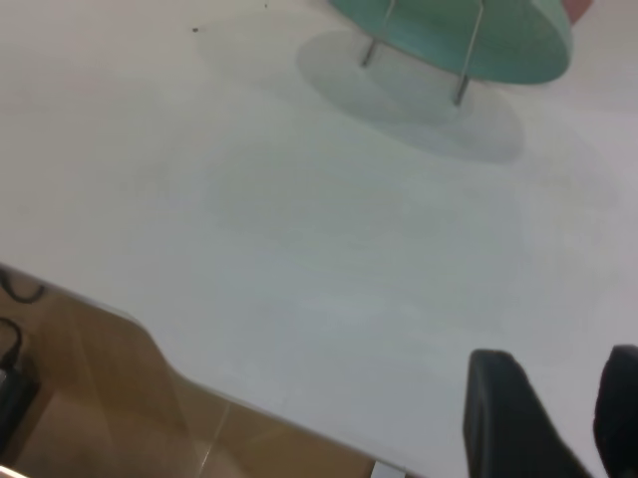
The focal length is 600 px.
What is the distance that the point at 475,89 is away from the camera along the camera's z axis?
1.684 feet

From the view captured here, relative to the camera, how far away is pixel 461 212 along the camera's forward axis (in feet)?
1.530

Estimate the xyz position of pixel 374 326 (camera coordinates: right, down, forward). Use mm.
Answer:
(43, 58, 426)

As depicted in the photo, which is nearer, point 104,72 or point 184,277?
point 184,277

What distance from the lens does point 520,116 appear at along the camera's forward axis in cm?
50.7

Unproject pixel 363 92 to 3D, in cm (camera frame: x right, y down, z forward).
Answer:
(4.1, -12.6, 50.3)

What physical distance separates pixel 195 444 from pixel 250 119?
79.1 centimetres

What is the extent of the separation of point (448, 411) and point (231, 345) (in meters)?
0.152

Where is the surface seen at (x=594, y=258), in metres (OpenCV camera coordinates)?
(0.211, 0.011, 0.460)

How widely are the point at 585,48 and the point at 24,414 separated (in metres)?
1.069

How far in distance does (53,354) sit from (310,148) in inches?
34.44

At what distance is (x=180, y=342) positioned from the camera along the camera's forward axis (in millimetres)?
411

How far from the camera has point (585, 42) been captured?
0.543 meters

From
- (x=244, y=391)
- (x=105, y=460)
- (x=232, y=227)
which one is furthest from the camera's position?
(x=105, y=460)

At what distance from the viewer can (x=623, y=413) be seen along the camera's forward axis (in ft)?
0.390

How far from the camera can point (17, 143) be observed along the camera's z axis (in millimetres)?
460

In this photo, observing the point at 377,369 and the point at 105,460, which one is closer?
the point at 377,369

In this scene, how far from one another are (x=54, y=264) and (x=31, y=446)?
820 mm

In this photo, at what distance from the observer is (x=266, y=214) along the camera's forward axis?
453 mm

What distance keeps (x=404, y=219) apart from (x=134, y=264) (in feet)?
0.658

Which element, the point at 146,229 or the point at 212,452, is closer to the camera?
the point at 146,229

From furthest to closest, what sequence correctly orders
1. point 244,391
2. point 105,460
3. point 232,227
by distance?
point 105,460
point 232,227
point 244,391

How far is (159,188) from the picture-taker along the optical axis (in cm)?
45.4
